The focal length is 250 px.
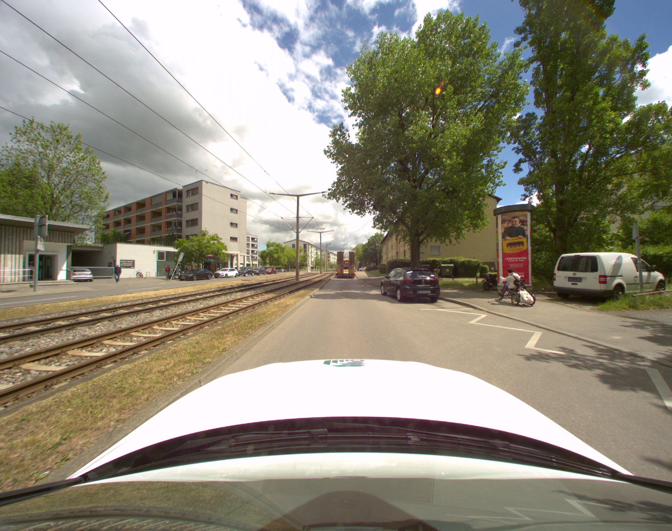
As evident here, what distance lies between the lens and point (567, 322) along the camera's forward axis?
6.38 metres

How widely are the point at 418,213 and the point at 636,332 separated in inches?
634

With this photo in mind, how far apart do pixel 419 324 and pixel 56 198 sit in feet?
155

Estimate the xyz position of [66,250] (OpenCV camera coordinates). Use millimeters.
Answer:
(-24512, -1237, 22453)

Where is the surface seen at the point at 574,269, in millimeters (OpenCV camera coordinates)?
(9879, 226, 10628)

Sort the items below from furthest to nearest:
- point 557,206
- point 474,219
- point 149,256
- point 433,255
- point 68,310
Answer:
1. point 149,256
2. point 433,255
3. point 474,219
4. point 557,206
5. point 68,310

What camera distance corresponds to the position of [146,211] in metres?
52.3

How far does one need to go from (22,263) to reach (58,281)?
3.15m

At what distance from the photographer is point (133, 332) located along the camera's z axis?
6420 millimetres

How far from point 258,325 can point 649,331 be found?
873 cm

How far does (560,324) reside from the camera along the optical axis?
626cm

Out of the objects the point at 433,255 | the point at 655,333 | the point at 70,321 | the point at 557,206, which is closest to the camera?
the point at 655,333

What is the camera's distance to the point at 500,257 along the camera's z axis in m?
12.4

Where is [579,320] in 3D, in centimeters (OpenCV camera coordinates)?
(626, 146, 659)

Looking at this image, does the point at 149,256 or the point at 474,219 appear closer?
the point at 474,219

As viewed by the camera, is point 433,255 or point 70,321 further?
point 433,255

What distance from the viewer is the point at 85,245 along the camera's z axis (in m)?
36.9

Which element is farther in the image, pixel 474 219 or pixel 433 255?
pixel 433 255

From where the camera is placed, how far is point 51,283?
762 inches

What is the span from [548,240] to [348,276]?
68.1 ft

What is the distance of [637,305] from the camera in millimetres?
7976

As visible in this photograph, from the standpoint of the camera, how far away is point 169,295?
13.5 metres

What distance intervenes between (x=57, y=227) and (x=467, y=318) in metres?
29.4
